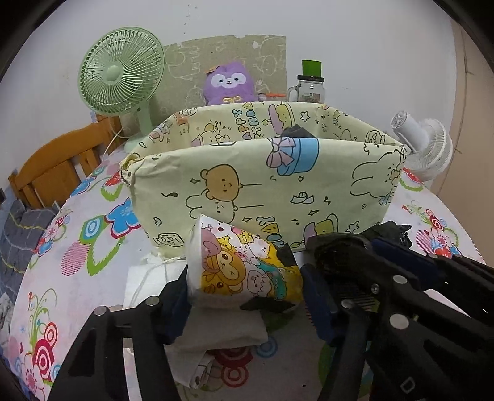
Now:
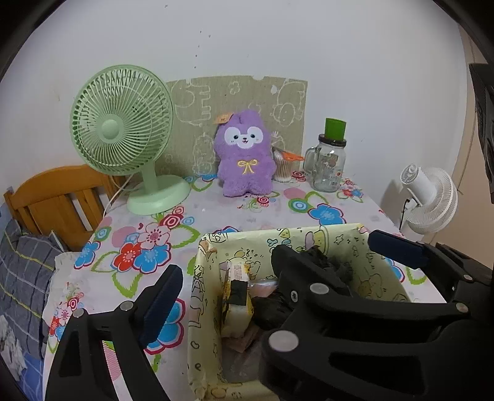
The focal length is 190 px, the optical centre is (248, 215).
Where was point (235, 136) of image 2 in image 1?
[220, 80]
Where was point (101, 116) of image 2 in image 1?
[105, 65]
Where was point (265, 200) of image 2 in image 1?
hidden
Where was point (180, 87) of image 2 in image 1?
[172, 49]
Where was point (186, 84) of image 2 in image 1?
[178, 46]
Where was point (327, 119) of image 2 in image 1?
[304, 61]
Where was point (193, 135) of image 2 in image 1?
[185, 88]
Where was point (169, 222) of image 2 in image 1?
hidden
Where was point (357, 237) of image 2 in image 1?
[323, 115]
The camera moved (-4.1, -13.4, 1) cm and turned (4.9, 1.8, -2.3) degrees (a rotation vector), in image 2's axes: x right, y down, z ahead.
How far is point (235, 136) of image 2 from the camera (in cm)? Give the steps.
In image 1: (220, 80)
Lens distortion: too large to triangulate
Depth ~ 41.2 cm
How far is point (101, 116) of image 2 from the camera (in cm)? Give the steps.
In image 1: (105, 65)
Lens distortion: too large to triangulate
Depth ~ 20.8 cm
